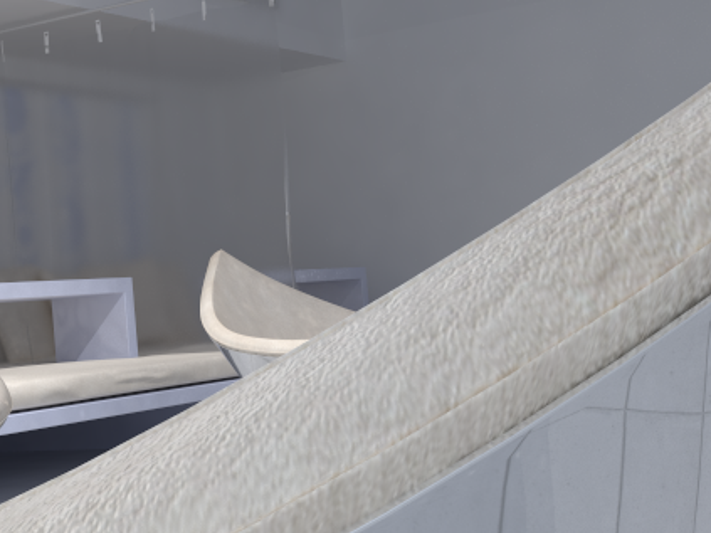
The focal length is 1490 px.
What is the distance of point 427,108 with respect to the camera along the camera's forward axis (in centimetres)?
871

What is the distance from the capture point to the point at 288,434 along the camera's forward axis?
362 mm

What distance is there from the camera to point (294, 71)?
912cm

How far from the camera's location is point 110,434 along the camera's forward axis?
6.57 m

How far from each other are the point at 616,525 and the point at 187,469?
14 cm

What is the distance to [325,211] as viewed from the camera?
9.04m

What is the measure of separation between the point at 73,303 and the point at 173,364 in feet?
4.48

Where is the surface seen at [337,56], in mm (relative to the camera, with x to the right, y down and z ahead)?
(-113, -1247, 8850)

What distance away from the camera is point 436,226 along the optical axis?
8.70 metres

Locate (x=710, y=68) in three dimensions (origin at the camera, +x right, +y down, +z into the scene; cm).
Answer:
(184, -104, 795)

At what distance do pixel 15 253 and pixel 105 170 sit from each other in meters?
0.64

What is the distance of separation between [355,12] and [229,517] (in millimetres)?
8712

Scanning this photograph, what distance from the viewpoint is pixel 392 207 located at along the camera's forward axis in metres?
8.83

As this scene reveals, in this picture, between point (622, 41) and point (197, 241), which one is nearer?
point (197, 241)

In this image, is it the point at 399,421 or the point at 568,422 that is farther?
the point at 568,422

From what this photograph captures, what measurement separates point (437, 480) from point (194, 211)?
20.0 feet

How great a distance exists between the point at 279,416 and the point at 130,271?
6300mm

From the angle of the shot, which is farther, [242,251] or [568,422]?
[242,251]

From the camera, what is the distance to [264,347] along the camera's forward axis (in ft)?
13.2

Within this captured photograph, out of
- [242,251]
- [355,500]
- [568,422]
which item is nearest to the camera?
[355,500]

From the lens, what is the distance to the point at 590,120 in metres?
8.25

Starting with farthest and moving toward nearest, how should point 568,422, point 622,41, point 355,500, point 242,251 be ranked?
1. point 622,41
2. point 242,251
3. point 568,422
4. point 355,500

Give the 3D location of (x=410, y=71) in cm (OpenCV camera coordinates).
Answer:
(32, -114, 876)
